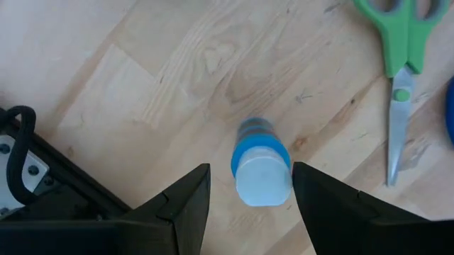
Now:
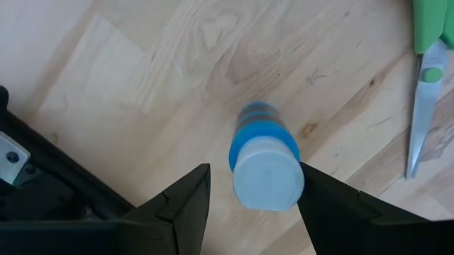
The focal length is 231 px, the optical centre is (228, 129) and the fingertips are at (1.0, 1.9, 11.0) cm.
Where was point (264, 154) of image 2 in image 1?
[260, 160]
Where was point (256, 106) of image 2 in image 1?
[253, 121]
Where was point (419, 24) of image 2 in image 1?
[387, 52]
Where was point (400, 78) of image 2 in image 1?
[376, 97]
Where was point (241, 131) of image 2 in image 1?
[241, 142]
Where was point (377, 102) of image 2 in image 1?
[358, 118]
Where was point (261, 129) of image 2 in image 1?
[258, 141]
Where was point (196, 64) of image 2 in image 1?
[199, 86]
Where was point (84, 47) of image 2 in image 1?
[100, 72]
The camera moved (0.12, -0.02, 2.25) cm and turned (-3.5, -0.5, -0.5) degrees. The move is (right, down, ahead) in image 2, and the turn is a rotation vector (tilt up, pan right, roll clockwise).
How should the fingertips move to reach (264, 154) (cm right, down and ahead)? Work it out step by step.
Same point in image 1: (260, 160)
Lens distortion: small
With the camera's turn undone = (260, 160) rotated by (3.5, 0.5, 0.5) degrees = (262, 146)
Parallax in y = 146 - 154 = -8 px, too small to triangulate
Depth: about 8.2 cm
Right of the camera = (x - centre x) * depth / focal length = (264 - 228) * 8.2 / 231 = 1.3 cm
Down from the camera = (y - centre y) * depth / focal length = (154 - 129) * 8.2 / 231 = 0.9 cm
From the fingertips = (right, down, depth) - fingertips = (1.3, 0.9, 8.2) - (1.0, 1.9, 11.0) = (0.3, -1.0, -2.8) cm
Between the fingers? no
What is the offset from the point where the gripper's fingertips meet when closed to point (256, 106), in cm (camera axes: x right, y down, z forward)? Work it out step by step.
Same point in image 1: (253, 121)
Lens distortion: small
With the camera's turn undone = (253, 121) rotated by (3.5, 0.5, 0.5) degrees = (255, 107)
Parallax in x = 255 - 256 = -1 px, too small to triangulate
Depth: about 16.9 cm
Right of the camera = (x - centre x) * depth / focal length = (256 - 228) * 16.9 / 231 = 2.0 cm
Down from the camera = (y - centre y) * depth / focal length = (106 - 129) * 16.9 / 231 = -1.7 cm
From the fingertips = (right, down, depth) - fingertips = (2.0, -1.7, 16.9) - (1.0, 1.9, 11.0) = (1.0, -3.6, 5.9) cm
Between the fingers? no
